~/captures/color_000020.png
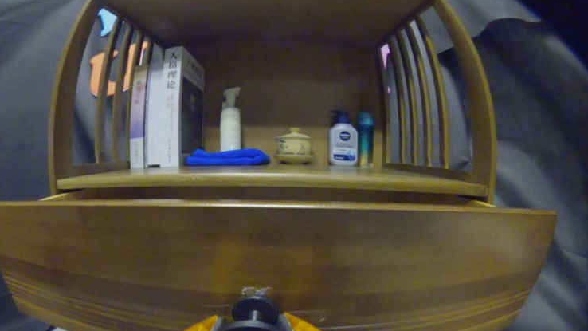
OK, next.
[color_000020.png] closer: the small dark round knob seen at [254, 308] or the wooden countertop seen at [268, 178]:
The small dark round knob
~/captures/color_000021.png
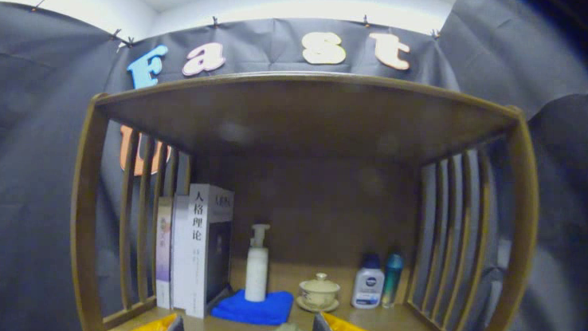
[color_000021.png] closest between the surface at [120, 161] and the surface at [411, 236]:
The surface at [411, 236]
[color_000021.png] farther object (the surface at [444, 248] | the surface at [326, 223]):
The surface at [326, 223]
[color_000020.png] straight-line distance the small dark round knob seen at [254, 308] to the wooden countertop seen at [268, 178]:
14.0 centimeters
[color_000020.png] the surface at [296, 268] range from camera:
12.4 centimeters
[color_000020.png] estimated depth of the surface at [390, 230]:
12.8 centimeters
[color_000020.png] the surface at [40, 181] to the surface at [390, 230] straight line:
123.0 centimeters
